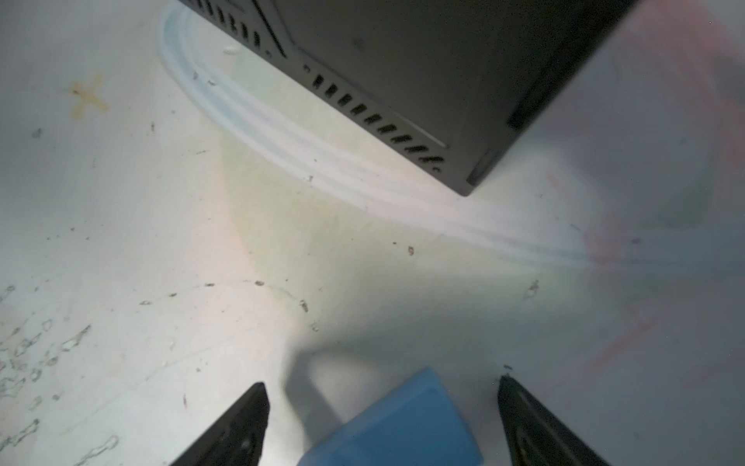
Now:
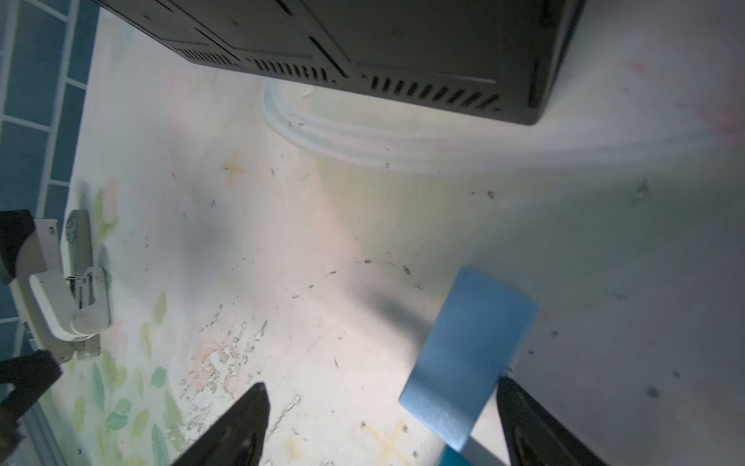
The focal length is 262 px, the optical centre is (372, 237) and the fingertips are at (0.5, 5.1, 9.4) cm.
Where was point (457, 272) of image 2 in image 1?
[359, 322]
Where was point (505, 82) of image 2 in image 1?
[453, 151]
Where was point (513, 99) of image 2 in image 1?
[455, 169]
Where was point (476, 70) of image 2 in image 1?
[431, 127]
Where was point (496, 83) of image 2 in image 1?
[445, 147]
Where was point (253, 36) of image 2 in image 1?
out of view
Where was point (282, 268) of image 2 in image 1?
[134, 261]
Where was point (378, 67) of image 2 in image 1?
[325, 67]
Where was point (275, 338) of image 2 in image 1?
[97, 352]
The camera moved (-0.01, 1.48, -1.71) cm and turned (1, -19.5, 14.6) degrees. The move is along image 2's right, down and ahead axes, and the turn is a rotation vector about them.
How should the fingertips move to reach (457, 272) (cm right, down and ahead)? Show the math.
Same point in image 1: (359, 322)
Lens distortion: small
With the camera's turn undone = (359, 322) rotated by (-1, 19.5, -14.6) degrees = (474, 321)
Parallax in y = 321 - 272 = 49 px
Pixels from centre = 321 - 237 = 84 px
Depth = (focal length × move down - pixels from centre × move ahead) / parallax = (262 × 1.48 - 84 × (-1.71)) / 49 = (387.76 - (-143.64)) / 49 = 531.4 / 49 = 10.8 cm
Right of the camera = (x - centre x) × depth / focal length = (457 - 372) × 10.8 / 262 = 3.5 cm
Down from the camera = (y - centre y) × depth / focal length = (272 - 237) × 10.8 / 262 = 1.4 cm
From the fingertips = (right, down, depth) - fingertips = (3.5, 1.4, 10.8) - (0.5, 5.1, 9.4) = (3.0, -3.7, 1.4) cm
If I closed now, would that point be between the fingertips? no
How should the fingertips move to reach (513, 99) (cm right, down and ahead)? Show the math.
Same point in image 1: (455, 169)
Lens distortion: small
With the camera's turn undone = (455, 169) rotated by (-1, 19.5, -14.6) degrees = (543, 128)
Parallax in x = 543 - 513 = 30 px
Pixels from centre = 543 - 372 = 171 px
Depth = (focal length × move right - pixels from centre × move ahead) / parallax = (262 × (-0.01) - 171 × (-1.71)) / 30 = (-2.62 - (-292.41)) / 30 = 289.79 / 30 = 9.7 cm
Right of the camera ≈ 5.2 cm
Down from the camera ≈ -4.7 cm
From the fingertips = (right, down, depth) - fingertips = (5.2, -4.7, 9.7) - (0.5, 5.1, 9.4) = (4.7, -9.8, 0.3) cm
If I closed now, would that point be between the fingertips? no
